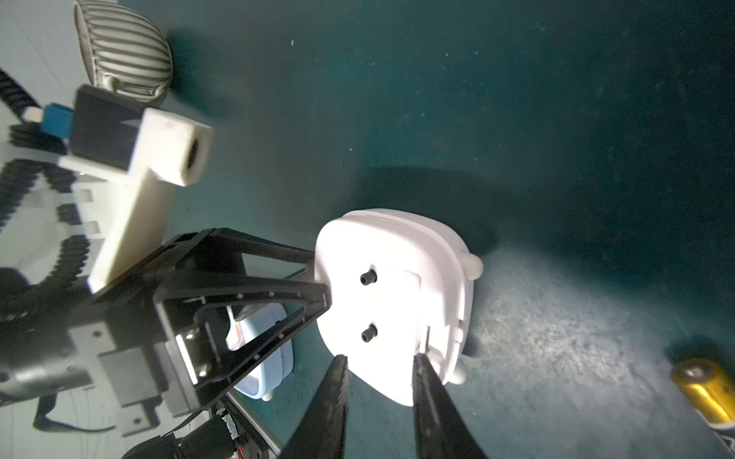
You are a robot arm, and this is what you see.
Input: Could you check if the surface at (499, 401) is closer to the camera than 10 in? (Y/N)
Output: Y
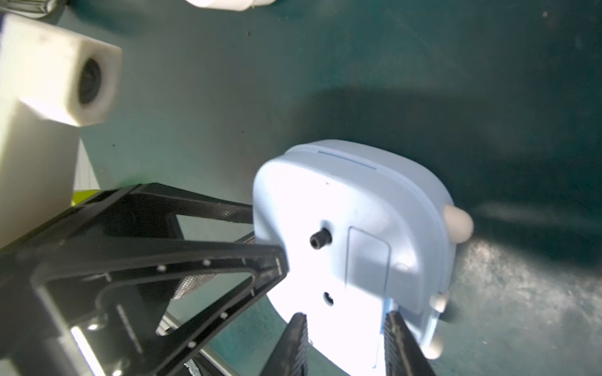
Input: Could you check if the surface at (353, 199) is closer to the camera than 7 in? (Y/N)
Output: Y
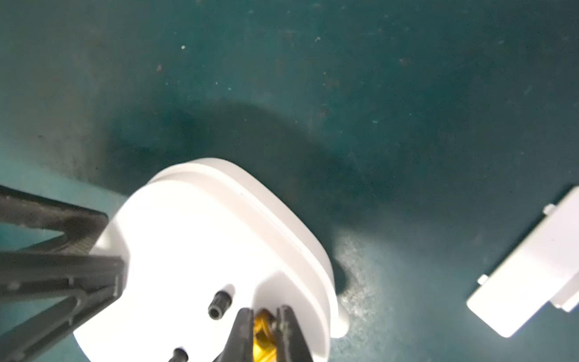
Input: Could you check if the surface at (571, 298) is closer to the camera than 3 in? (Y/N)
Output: N
